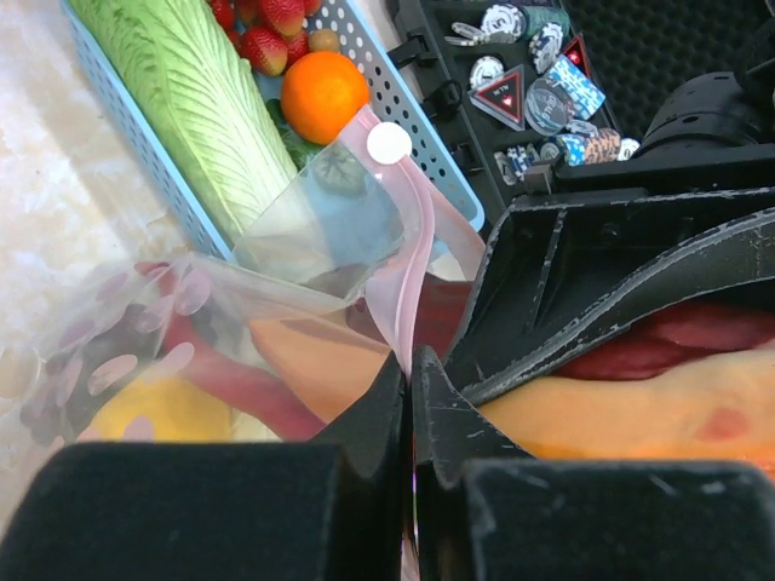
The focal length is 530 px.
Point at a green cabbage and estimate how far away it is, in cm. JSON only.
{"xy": [184, 73], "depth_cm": 32.2}
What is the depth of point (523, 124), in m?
0.544
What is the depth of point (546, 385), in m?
0.148
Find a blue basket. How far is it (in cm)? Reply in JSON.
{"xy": [395, 105], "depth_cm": 45.7}
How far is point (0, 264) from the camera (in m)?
0.349
